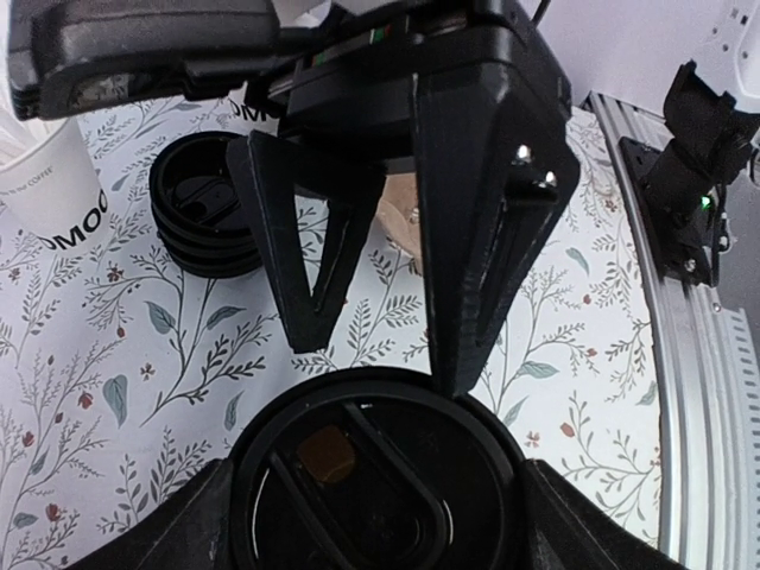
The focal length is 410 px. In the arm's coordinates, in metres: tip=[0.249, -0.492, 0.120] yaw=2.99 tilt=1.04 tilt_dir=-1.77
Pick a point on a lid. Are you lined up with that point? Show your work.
Lid: at (365, 469)
Where the gripper would land, going straight down: (378, 483)
Error right in the image ≈ -0.003 m
Error up in the image ≈ 0.003 m
Image right, in the arm's axes = (cos(yaw), sin(yaw)) = (cos(2.99), sin(2.99)) = (-0.989, 0.151)
Image up, in the arm's axes = (-sin(yaw), cos(yaw)) = (-0.151, -0.989)
Move = error right × image right + error up × image up = -0.003 × (-0.989, 0.151) + 0.003 × (-0.151, -0.989) = (0.003, -0.003) m
Target = tip + move = (0.249, -0.492) + (0.003, -0.003) = (0.252, -0.495) m
Length of the move = √(0.003² + (-0.003)²) = 0.004 m
Lined up (within 0.02 m)? 0.004 < 0.02, so yes
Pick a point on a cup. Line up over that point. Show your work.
Cup: at (51, 190)
Where the gripper would land, going straight down: (378, 483)
Error right in the image ≈ -0.215 m
Error up in the image ≈ 0.153 m
Image right, in the arm's axes = (cos(yaw), sin(yaw)) = (cos(2.99), sin(2.99)) = (-0.989, 0.151)
Image up, in the arm's axes = (-sin(yaw), cos(yaw)) = (-0.151, -0.989)
Move = error right × image right + error up × image up = -0.215 × (-0.989, 0.151) + 0.153 × (-0.151, -0.989) = (0.190, -0.184) m
Target = tip + move = (0.249, -0.492) + (0.190, -0.184) = (0.439, -0.676) m
Length of the move = √(0.190² + (-0.184)²) = 0.264 m
Lined up before the move (within 0.02 m)? 0.264 ≥ 0.02, so no
